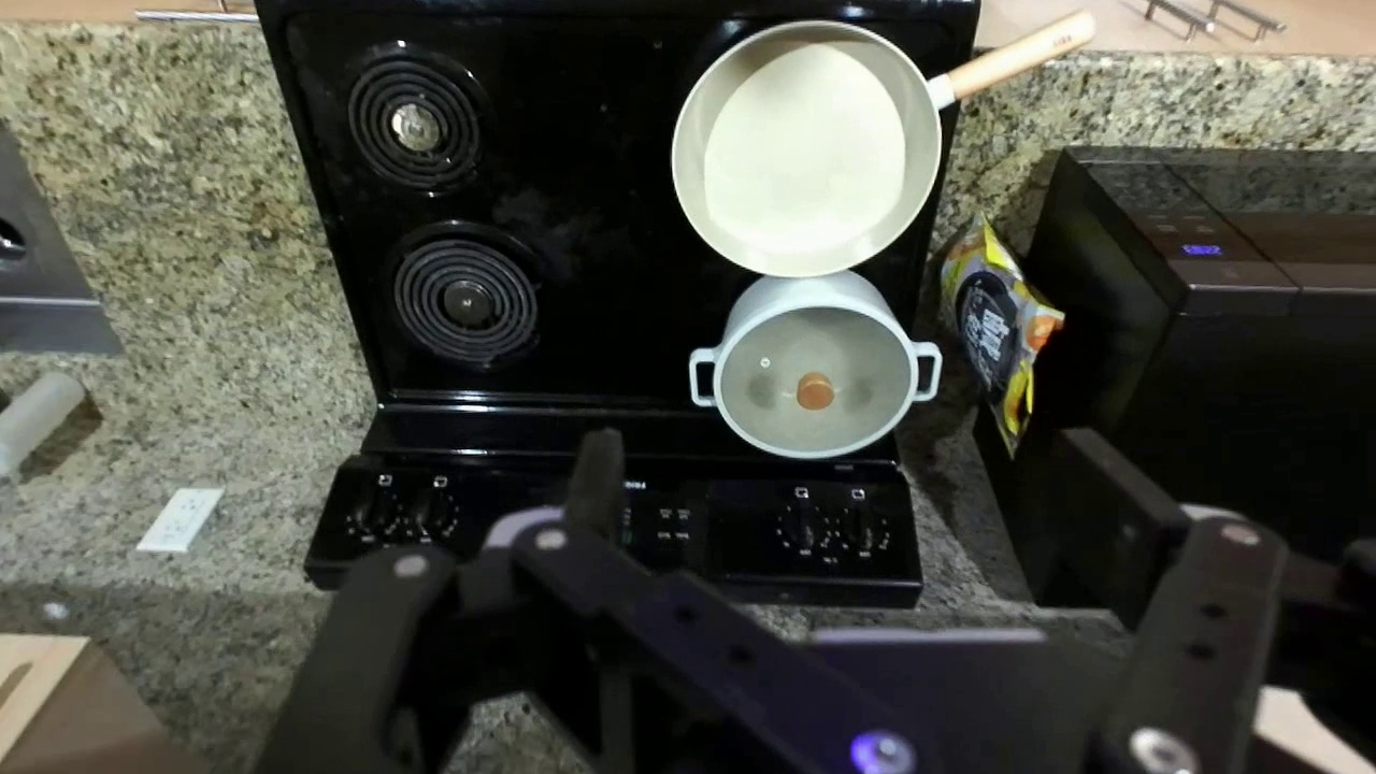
Question: Can you estimate how wide the lidded pot near column 764, row 333 actually is? Tell me briefly.
Answer: About 25.6cm across.

Question: How far does the black appliance near column 1236, row 376 sit from the pan near column 805, row 151? Tell me briefly.
Answer: Somewhere around 48.5cm.

Question: For this image, determine the depth of the lidded pot near column 764, row 333. Tell me briefly.
Answer: 96.1cm.

Question: Estimate the camera's range to the black appliance near column 1236, row 376. Tell me briefly.
Answer: Depth: 74.4cm.

